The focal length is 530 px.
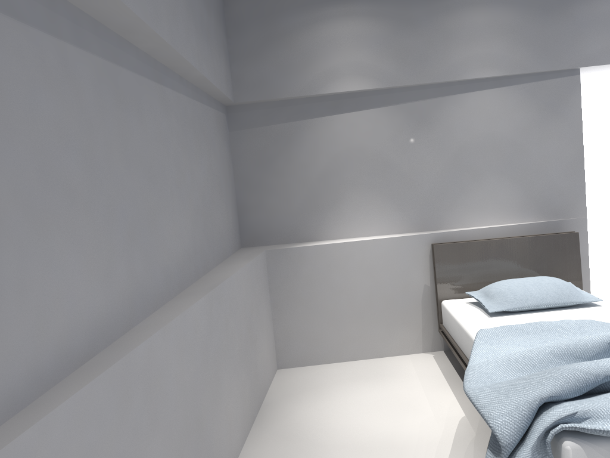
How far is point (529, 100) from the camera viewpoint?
12.9ft

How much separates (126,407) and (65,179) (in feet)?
2.28

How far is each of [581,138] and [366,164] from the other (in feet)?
5.25

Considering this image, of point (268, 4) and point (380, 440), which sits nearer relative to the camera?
point (380, 440)

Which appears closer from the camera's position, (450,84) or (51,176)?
(51,176)

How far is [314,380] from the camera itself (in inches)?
144

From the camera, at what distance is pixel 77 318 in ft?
5.04

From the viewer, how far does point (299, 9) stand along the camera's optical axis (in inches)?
152

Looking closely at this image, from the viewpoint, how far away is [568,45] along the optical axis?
12.6 feet

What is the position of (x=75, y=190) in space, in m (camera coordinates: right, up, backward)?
(-0.69, 0.12, -1.59)

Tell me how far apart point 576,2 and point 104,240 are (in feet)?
12.2

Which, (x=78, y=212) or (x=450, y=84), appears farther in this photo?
(x=450, y=84)

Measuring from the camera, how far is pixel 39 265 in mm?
1366

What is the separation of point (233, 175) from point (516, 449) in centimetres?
284

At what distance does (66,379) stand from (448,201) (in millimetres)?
3184

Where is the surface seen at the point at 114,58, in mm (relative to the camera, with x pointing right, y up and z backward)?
(-714, 638, -1975)

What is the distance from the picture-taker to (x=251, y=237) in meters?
4.13

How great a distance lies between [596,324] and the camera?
2.78 metres

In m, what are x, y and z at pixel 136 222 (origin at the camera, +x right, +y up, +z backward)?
(-0.65, 0.02, -2.04)

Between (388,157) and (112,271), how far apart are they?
266cm

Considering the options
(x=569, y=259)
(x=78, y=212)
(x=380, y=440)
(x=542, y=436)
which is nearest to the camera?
(x=78, y=212)

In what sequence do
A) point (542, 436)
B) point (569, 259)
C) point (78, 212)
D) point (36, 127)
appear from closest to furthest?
point (36, 127) → point (78, 212) → point (542, 436) → point (569, 259)

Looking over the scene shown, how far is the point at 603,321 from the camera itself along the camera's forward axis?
118 inches
